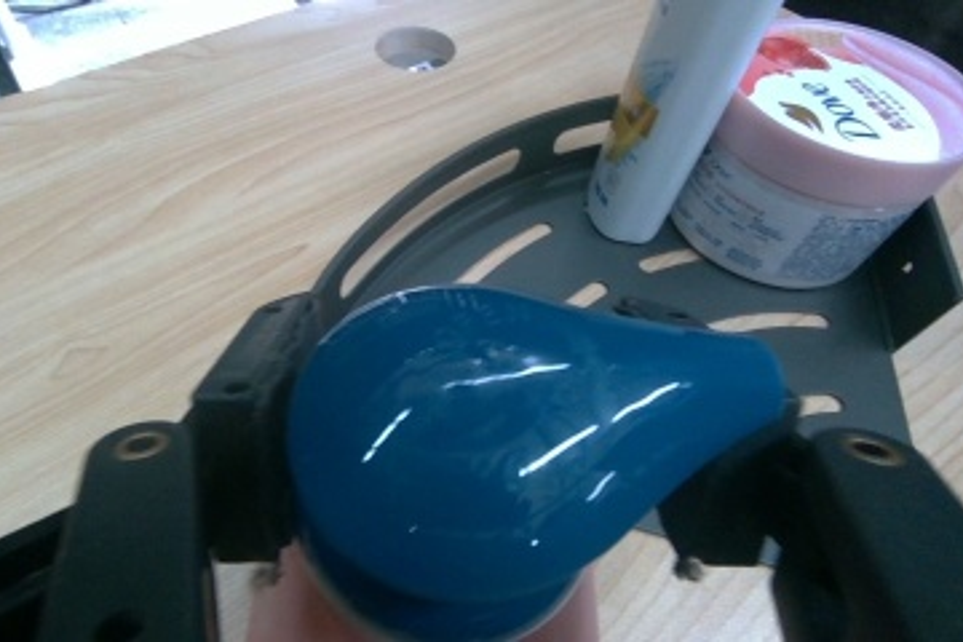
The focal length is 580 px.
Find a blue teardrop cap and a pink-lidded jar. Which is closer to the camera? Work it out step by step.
Blue teardrop cap: at (506, 418), depth: about 7.1 cm
Pink-lidded jar: at (849, 127), depth: about 20.9 cm
Depths: 7.1 < 20.9
Closer: blue teardrop cap
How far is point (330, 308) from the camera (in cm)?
21.8
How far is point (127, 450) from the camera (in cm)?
7.0
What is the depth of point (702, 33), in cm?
19.1
